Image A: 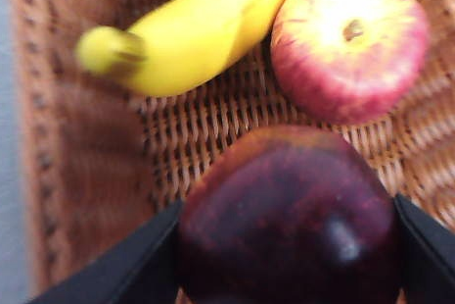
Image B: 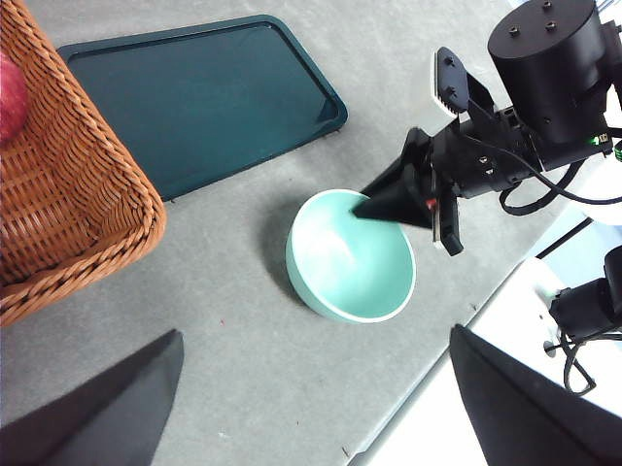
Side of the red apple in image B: left.
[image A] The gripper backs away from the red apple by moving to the left.
